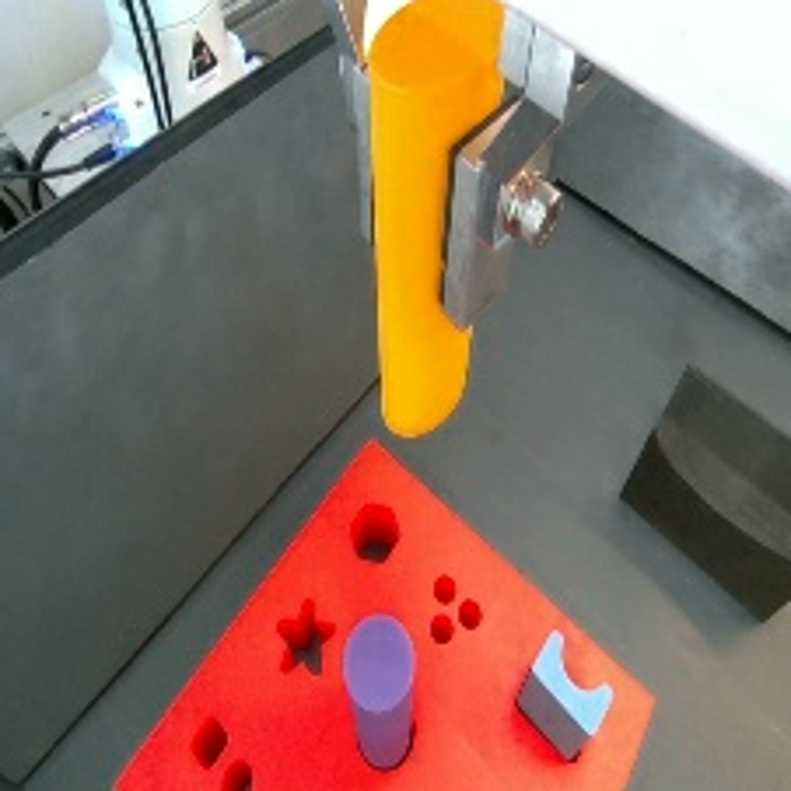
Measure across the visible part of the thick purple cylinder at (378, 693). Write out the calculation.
Actual span ≈ 2.8 cm
Edge pixels: (348, 693), (411, 693)
Apparent span = 411 − 348 = 63 px
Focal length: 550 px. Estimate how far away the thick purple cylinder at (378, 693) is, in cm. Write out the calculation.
Depth = focal length × actual span ÷ apparent span = 550 × 2.8 ÷ 63 = 24.4 cm
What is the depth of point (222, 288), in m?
0.425
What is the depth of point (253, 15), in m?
0.908
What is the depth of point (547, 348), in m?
0.529
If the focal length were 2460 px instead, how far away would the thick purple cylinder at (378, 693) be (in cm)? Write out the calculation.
Depth = focal length × actual span ÷ apparent span = 2460 × 2.8 ÷ 63 = 109.3 cm
